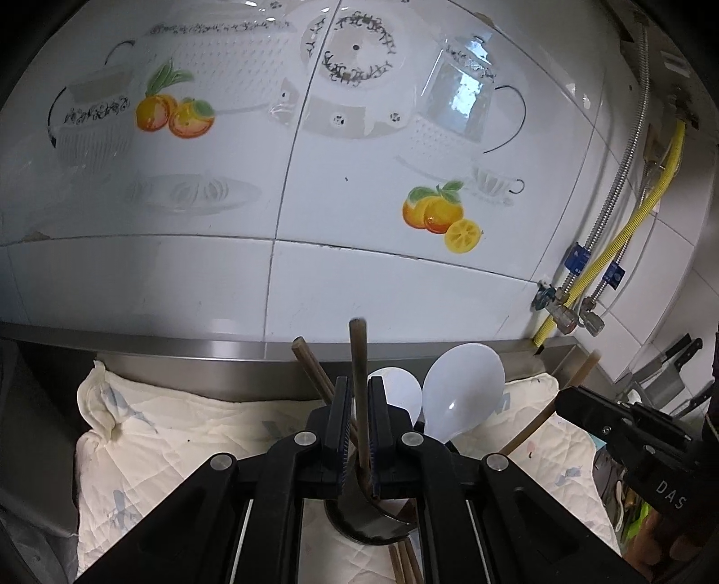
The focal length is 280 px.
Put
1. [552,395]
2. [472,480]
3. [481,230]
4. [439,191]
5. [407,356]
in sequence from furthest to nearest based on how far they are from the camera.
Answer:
[552,395] → [407,356] → [481,230] → [439,191] → [472,480]

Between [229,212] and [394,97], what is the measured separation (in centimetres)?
15.1

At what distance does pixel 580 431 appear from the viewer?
0.38 metres

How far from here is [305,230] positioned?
0.21 metres

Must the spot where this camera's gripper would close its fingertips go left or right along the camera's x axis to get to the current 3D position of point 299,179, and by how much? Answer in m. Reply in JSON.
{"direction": "left", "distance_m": 0.044}

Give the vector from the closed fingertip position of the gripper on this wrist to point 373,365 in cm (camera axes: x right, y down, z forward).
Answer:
(1.5, 2.3, 16.5)

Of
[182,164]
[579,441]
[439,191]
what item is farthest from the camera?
[579,441]

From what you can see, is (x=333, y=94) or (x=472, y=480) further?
(x=333, y=94)

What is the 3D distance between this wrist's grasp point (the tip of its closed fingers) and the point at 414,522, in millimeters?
133

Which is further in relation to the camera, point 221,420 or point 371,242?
point 221,420

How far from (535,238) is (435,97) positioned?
8.52 inches

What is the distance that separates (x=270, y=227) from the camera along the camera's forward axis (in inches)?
7.91

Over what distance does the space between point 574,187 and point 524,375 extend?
36.8 cm

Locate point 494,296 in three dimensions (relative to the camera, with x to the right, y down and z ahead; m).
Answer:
(0.174, -0.020, 0.331)

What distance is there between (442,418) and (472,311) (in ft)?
0.53

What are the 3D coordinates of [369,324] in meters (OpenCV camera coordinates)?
(0.010, 0.013, 0.297)

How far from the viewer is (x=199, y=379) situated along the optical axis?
238 mm

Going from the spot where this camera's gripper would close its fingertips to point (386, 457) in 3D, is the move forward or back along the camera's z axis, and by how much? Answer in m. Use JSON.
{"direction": "back", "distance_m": 0.055}

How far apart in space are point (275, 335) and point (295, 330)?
21 millimetres

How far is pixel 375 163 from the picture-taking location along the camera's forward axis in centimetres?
19.1

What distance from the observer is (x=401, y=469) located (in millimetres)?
72

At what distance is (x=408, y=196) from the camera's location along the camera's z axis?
0.22 m

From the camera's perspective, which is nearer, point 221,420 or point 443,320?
point 221,420

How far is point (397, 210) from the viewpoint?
0.730ft

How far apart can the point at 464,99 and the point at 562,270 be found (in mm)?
313

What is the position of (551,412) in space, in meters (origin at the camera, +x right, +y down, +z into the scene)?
(0.115, 0.061, 0.130)

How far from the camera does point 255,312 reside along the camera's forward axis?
24.6cm
